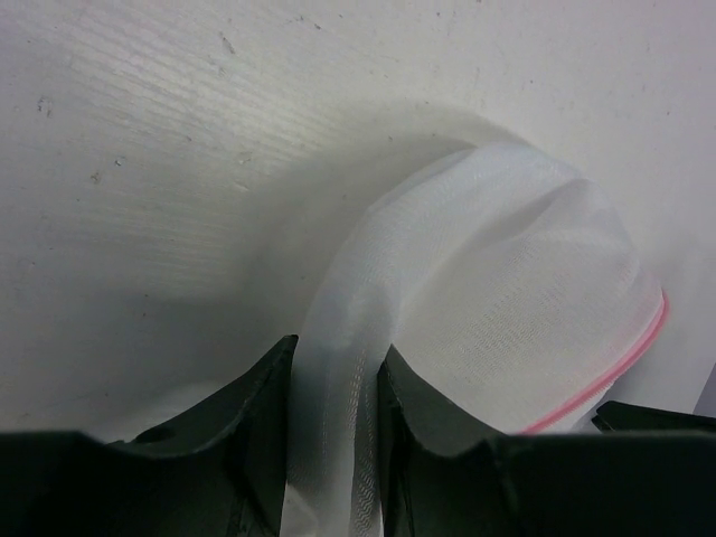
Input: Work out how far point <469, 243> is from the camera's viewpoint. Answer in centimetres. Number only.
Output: 19.3
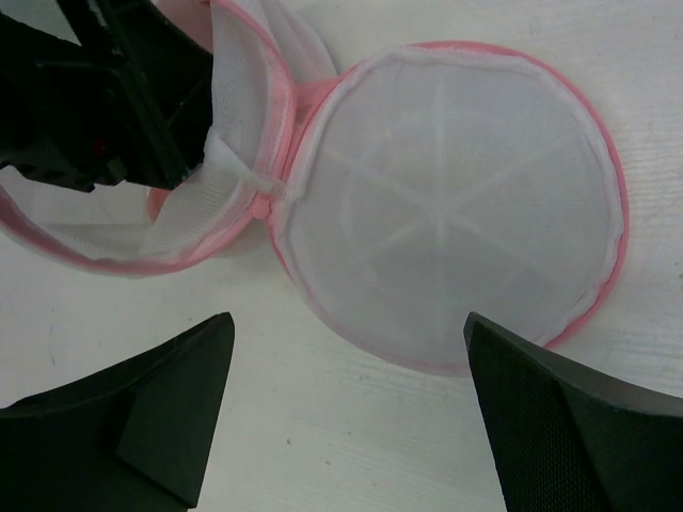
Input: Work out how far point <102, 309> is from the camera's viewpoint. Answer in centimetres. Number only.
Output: 39.4
